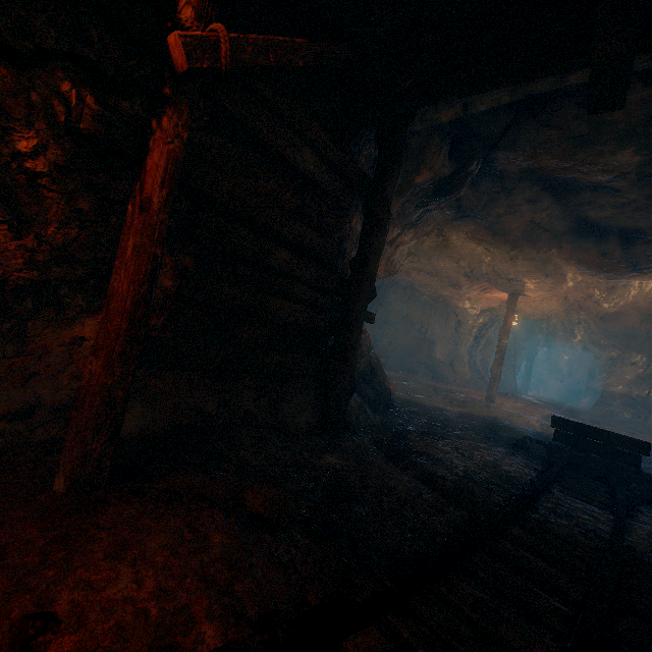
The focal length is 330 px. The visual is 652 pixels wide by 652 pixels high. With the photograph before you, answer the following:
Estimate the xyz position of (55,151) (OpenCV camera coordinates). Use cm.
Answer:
(-171, -110, 206)

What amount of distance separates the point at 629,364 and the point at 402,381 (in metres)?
15.9

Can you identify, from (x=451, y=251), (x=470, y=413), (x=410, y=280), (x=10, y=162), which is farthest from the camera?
(x=410, y=280)

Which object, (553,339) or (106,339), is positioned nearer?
(106,339)

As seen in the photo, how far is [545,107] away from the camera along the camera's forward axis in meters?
4.46

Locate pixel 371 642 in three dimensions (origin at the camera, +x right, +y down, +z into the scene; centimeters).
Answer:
(20, 138, 142)

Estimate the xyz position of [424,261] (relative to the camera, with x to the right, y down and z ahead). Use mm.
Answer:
(3600, -2369, 11938)

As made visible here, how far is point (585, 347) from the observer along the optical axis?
2298cm

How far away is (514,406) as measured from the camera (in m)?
13.8

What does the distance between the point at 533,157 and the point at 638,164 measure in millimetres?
1451

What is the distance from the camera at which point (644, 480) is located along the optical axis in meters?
4.98

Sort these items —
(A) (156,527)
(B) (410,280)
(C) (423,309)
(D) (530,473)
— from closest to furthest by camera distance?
(A) (156,527) < (D) (530,473) < (B) (410,280) < (C) (423,309)

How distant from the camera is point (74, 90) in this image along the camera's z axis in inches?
71.4

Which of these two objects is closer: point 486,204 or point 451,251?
point 486,204

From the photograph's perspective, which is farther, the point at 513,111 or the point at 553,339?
the point at 553,339

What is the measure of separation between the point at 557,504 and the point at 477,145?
17.4 ft

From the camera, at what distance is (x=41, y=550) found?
4.86ft

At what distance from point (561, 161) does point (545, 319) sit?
48.0 feet

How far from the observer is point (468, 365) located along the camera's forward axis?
20.7 m

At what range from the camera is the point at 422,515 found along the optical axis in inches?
112

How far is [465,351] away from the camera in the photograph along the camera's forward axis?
21.2 m

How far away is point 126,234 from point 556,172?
6711 mm

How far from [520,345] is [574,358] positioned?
9.54m
